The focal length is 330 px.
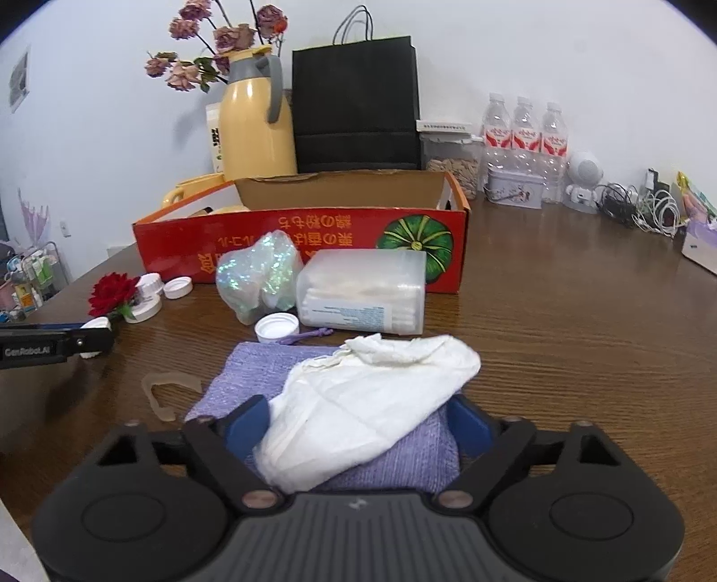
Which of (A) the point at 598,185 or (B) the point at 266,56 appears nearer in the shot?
(B) the point at 266,56

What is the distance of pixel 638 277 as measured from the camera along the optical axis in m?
0.295

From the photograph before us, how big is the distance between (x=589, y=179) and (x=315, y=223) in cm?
62.6

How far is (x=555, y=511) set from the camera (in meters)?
0.046

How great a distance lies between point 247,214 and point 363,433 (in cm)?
20.7

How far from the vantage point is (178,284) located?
29.0 centimetres

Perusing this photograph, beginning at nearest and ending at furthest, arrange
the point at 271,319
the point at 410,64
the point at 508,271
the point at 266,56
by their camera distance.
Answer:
the point at 271,319 → the point at 508,271 → the point at 266,56 → the point at 410,64

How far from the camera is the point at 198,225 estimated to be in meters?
0.266

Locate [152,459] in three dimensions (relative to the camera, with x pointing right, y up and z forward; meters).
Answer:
(-0.050, -0.033, 0.064)

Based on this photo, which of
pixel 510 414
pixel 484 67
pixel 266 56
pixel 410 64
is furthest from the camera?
pixel 484 67

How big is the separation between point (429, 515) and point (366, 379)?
93 mm

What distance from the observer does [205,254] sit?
28.3 centimetres

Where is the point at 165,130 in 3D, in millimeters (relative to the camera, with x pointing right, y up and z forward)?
(-589, 586, 760)

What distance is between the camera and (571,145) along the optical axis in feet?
1.787

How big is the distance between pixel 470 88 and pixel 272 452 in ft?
2.460

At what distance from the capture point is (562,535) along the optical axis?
0.130 ft

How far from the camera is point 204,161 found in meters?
0.793

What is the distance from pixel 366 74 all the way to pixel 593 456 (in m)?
0.672

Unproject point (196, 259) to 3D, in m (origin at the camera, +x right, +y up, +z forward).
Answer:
(-0.155, 0.061, 0.289)

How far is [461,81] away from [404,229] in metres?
0.571

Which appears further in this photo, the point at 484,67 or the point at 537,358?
the point at 484,67

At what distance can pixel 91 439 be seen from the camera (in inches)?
5.71
